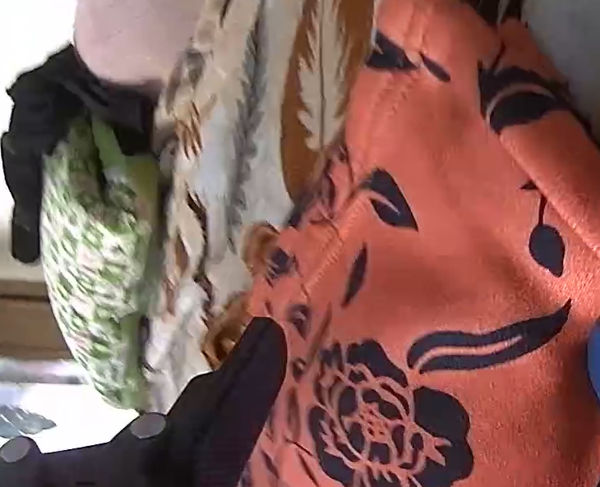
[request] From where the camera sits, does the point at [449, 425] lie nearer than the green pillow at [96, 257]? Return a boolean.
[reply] true
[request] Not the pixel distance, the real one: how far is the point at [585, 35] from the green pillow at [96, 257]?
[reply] 65.2 centimetres
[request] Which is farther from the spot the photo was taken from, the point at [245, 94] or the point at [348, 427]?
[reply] the point at [245, 94]
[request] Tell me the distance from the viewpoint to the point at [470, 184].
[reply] 11.9 centimetres
